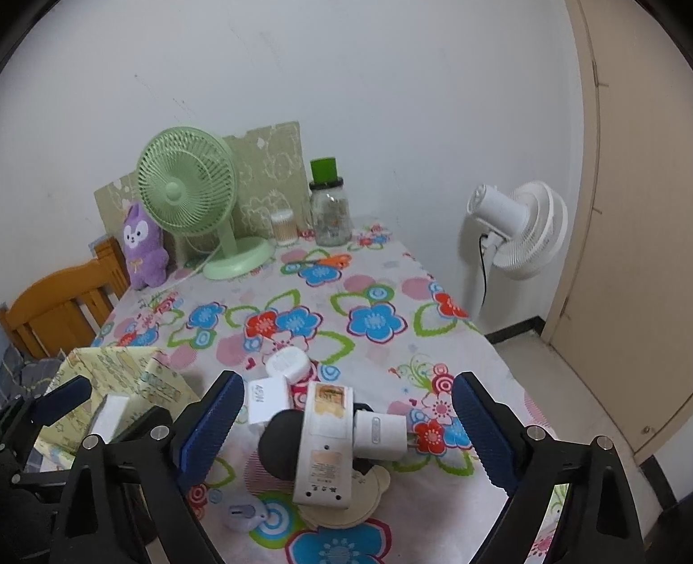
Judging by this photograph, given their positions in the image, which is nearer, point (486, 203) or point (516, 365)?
point (486, 203)

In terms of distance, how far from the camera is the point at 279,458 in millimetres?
191

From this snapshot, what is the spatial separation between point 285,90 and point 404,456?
713mm

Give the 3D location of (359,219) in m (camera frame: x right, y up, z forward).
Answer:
(0.035, 0.166, 0.727)

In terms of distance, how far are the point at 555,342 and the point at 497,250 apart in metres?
0.831

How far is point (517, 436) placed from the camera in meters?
0.061

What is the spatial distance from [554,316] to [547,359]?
211 mm

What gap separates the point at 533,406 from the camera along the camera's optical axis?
224 millimetres

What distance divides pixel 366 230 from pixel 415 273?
0.740ft

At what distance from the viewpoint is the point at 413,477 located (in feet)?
0.627

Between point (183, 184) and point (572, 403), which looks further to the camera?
point (572, 403)

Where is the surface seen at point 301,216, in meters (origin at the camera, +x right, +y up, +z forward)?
(-0.115, 0.170, 0.695)

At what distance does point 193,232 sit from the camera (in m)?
0.475

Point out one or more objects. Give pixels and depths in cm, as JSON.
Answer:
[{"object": "counter", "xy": [377, 278], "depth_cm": 47.0}, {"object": "black puck", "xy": [278, 440], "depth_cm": 20.5}]

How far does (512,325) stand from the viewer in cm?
115.7

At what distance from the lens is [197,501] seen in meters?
0.174

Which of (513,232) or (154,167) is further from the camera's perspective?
(513,232)

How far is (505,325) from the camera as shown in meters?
1.148
